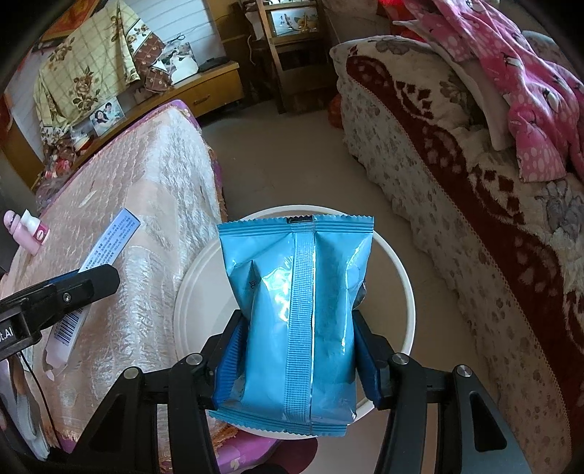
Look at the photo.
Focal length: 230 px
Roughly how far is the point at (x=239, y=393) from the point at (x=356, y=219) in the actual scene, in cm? 10.6 cm
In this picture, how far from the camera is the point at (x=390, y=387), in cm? 6.3 cm
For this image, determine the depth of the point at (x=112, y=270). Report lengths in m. 0.103 m
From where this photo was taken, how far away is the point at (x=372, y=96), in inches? 16.9 in
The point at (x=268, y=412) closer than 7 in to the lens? yep
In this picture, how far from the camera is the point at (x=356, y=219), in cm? 12.2 cm
